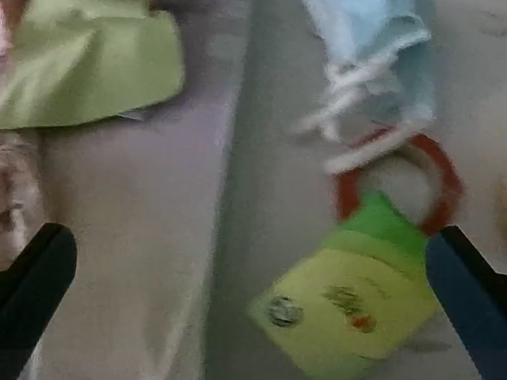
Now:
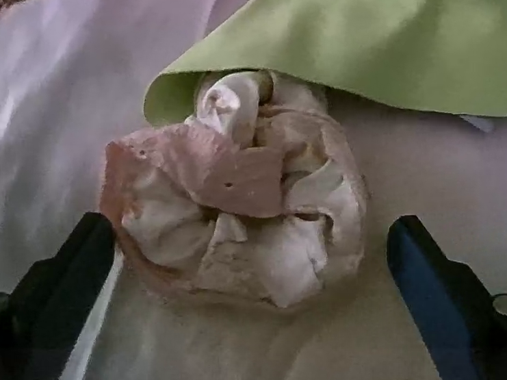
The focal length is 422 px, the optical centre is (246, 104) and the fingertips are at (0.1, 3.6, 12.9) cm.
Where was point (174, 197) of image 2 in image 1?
out of view
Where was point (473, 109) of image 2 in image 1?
[128, 107]
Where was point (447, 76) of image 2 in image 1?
[105, 91]
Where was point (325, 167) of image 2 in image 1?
[20, 176]
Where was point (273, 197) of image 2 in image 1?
[1, 200]
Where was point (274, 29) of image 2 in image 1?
out of view
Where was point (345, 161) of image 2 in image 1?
[30, 169]
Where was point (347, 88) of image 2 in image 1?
[37, 124]
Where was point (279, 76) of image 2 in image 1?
out of view
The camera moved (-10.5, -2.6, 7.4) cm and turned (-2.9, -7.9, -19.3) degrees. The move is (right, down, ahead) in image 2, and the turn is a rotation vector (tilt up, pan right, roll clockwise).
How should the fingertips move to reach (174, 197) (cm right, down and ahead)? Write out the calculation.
In image 1: out of view, so can't triangulate
Depth by eye ≈ 11.1 cm
Right of the camera = (x - centre x) · depth / focal length = (174 - 246) · 11.1 / 422 = -1.9 cm
Down from the camera = (y - centre y) · depth / focal length = (197 - 104) · 11.1 / 422 = 2.4 cm
From the fingertips = (right, down, depth) - fingertips = (-1.9, 2.4, 11.1) - (0.1, 3.6, 12.9) = (-2.0, -1.2, -1.8) cm
Between the fingers? maybe
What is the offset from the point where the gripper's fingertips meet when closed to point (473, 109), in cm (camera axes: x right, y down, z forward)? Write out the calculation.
In image 1: (128, 107)
Lens distortion: too large to triangulate
Depth by eye ≈ 13.3 cm
Right of the camera ≈ 8.0 cm
Down from the camera ≈ 0.2 cm
From the fingertips = (right, down, depth) - fingertips = (8.0, 0.2, 13.3) - (0.1, 3.6, 12.9) = (7.9, -3.4, 0.4) cm
Between the fingers? no
